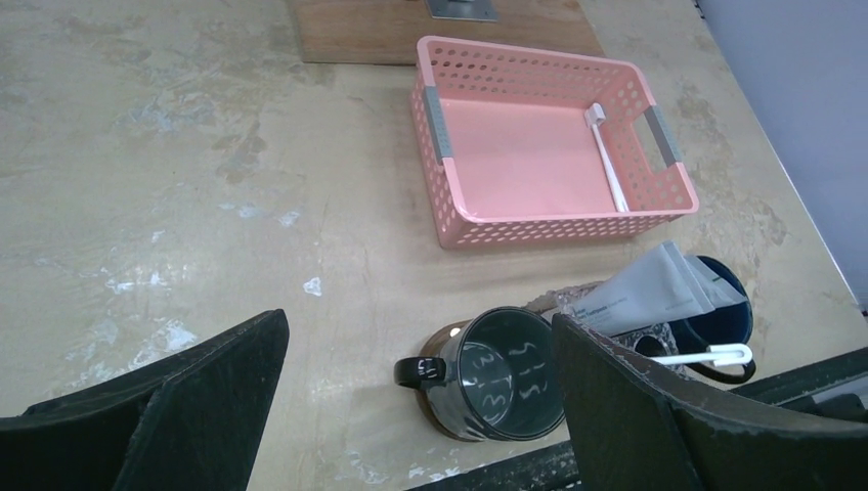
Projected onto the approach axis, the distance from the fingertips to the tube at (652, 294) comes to 9 cm.
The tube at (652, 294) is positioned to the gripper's right.
